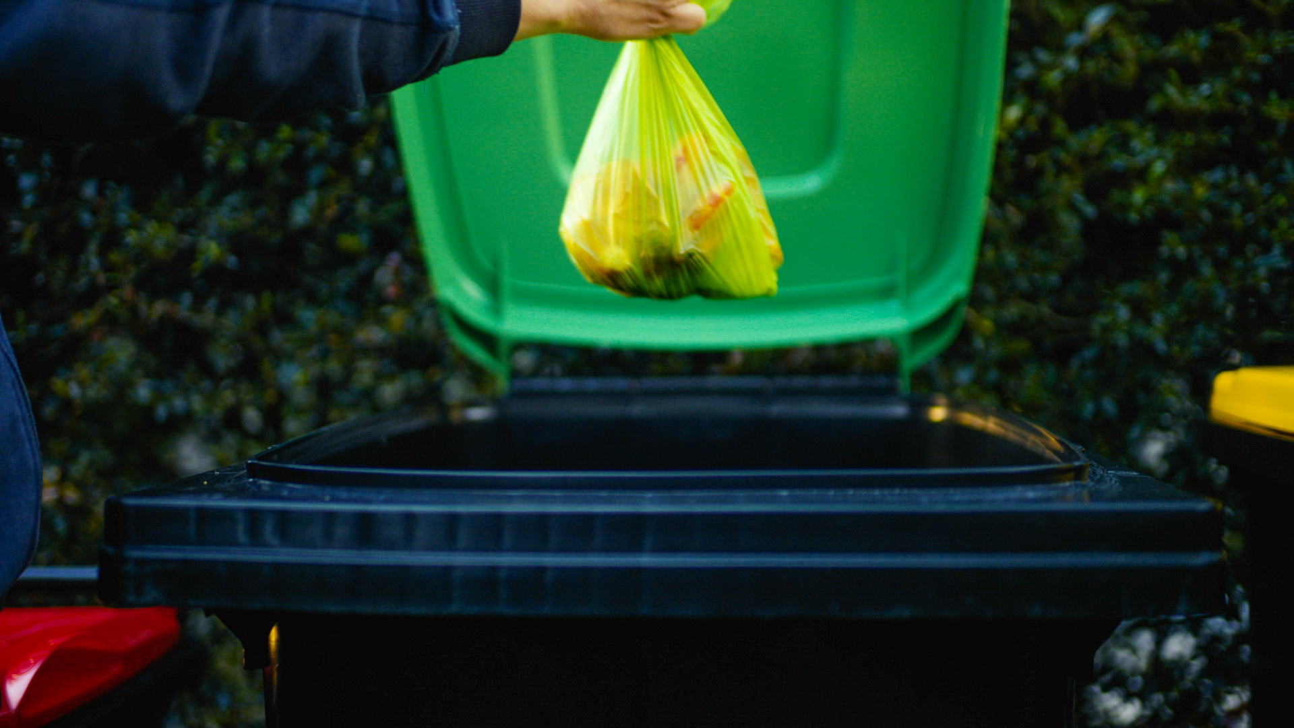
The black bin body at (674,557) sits 531 mm from the camera.
